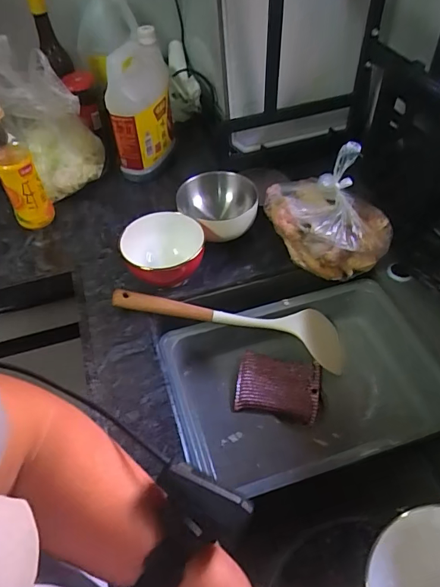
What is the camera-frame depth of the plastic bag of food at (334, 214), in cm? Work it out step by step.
Edge pixels: (310, 178), (363, 273)
Physical size across the line of sight ≈ 16.6 cm
Size in the image = sqrt((363 - 310)^2 + (273 - 178)^2) = 109 px
Focal length ≈ 440 px
Depth = focal length * physical size / size in the image = 440 * 16.6 / 109 = 67.0 cm
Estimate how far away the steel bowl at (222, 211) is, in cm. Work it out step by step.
Edge pixels: (176, 206), (258, 206)
Physical size across the line of sight ≈ 13.6 cm
Size in the image = 258 - 176 = 82 px
Depth = focal length * physical size / size in the image = 440 * 13.6 / 82 = 73.0 cm
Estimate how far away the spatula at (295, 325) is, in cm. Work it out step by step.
Edge pixels: (114, 289), (344, 360)
Physical size across the line of sight ≈ 35.7 cm
Size in the image = sqrt((344 - 114)^2 + (360 - 289)^2) = 241 px
Depth = focal length * physical size / size in the image = 440 * 35.7 / 241 = 65.2 cm
